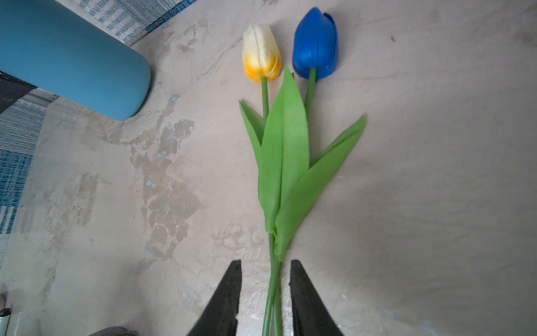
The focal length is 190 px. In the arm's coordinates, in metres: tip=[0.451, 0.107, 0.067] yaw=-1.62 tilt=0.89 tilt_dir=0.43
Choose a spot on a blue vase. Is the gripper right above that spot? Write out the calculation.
Blue vase: pixel (58, 53)
Spot straight below the gripper: (296, 259)
Error right in the image ≈ -0.214 m
Error up in the image ≈ 0.185 m
Image right, in the arm's axes = (cos(yaw), sin(yaw)) = (cos(-1.62), sin(-1.62)) = (-0.049, -0.999)
Image up, in the arm's axes = (-sin(yaw), cos(yaw)) = (0.999, -0.049)
Move = error right × image right + error up × image up = -0.214 × (-0.049, -0.999) + 0.185 × (0.999, -0.049) = (0.195, 0.205) m
Goal = tip + move = (0.451, 0.107) + (0.195, 0.205) = (0.646, 0.312) m
Distance to move = √(0.195² + 0.205²) = 0.283 m
Lined up (within 0.02 m)? 0.283 ≥ 0.02, so no
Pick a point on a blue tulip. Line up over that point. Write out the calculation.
Blue tulip: pixel (316, 34)
Spot straight below the gripper: (296, 259)
Error right in the image ≈ 0.033 m
Error up in the image ≈ 0.143 m
Image right, in the arm's axes = (cos(yaw), sin(yaw)) = (cos(-1.62), sin(-1.62)) = (-0.049, -0.999)
Image up, in the arm's axes = (-sin(yaw), cos(yaw)) = (0.999, -0.049)
Move = error right × image right + error up × image up = 0.033 × (-0.049, -0.999) + 0.143 × (0.999, -0.049) = (0.141, -0.040) m
Goal = tip + move = (0.451, 0.107) + (0.141, -0.040) = (0.592, 0.067) m
Distance to move = √(0.141² + (-0.040)²) = 0.147 m
Lined up before the move (within 0.02 m)? 0.147 ≥ 0.02, so no
